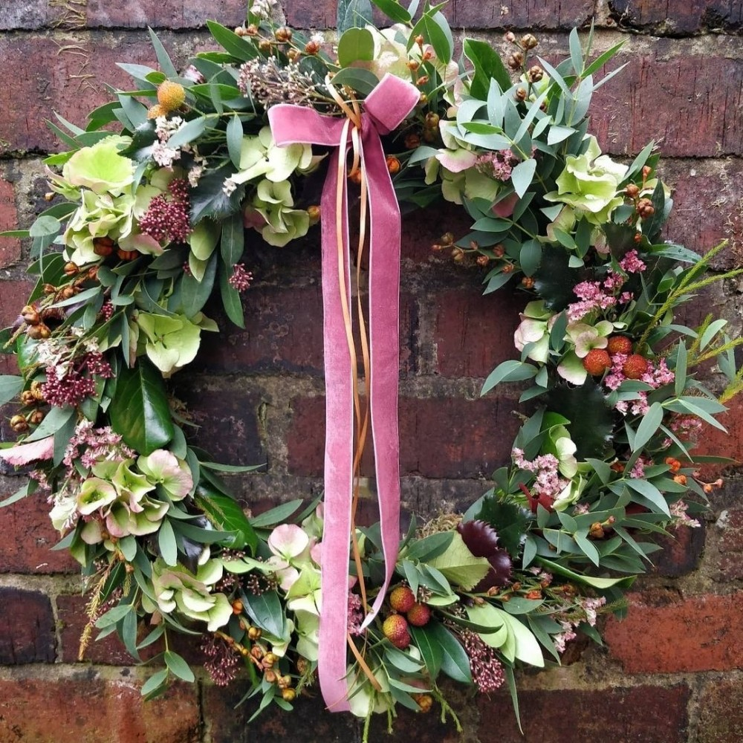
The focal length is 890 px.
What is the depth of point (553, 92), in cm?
56.4
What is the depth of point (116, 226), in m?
0.563
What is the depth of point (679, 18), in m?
0.618
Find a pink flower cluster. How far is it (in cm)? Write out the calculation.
Location: (605, 290)
Edges: (568, 318), (641, 261)
Span in pixels = sqrt((641 - 568)^2 + (318 - 261)^2) = 93 px
Actual span ≈ 6.0 cm
Depth = focal length * actual span / span in pixels = 890 * 6.0 / 93 = 57.4 cm
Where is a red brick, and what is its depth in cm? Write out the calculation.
Location: (420, 436)
Edges: (287, 440), (514, 434)
Span in pixels = sqrt((514 - 287)^2 + (440 - 434)^2) = 227 px
Actual span ≈ 16.4 cm
Depth = focal length * actual span / span in pixels = 890 * 16.4 / 227 = 64.3 cm
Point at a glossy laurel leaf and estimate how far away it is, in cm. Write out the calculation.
Location: (142, 408)
Edges: (137, 359), (147, 454)
Span in pixels = sqrt((147 - 137)^2 + (454 - 359)^2) = 96 px
Actual span ≈ 6.3 cm
Depth = focal length * actual span / span in pixels = 890 * 6.3 / 96 = 58.4 cm
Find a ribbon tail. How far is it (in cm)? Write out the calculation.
Location: (335, 457)
Edges: (335, 711), (344, 145)
Span in pixels = sqrt((344 - 335)^2 + (711 - 145)^2) = 566 px
Actual span ≈ 36.6 cm
Depth = focal length * actual span / span in pixels = 890 * 36.6 / 566 = 57.6 cm
